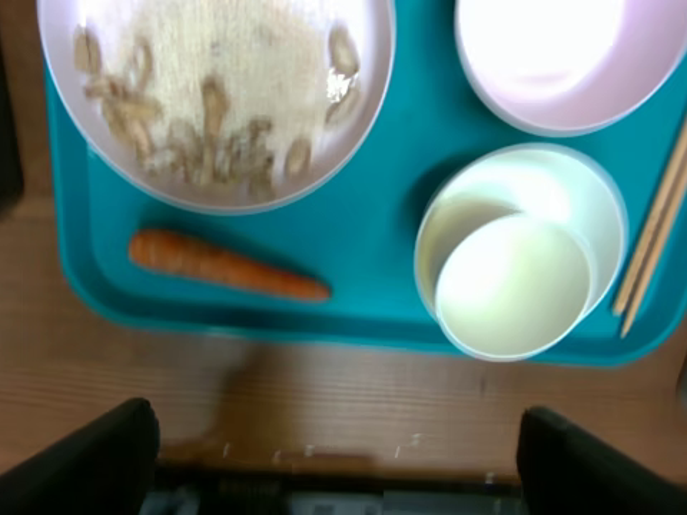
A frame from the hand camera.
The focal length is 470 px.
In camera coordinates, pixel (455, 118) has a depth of 283 mm.
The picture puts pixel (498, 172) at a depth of 260 mm.
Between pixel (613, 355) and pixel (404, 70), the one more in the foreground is pixel (404, 70).
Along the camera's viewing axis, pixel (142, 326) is 304 mm out.
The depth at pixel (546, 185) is 280 mm.
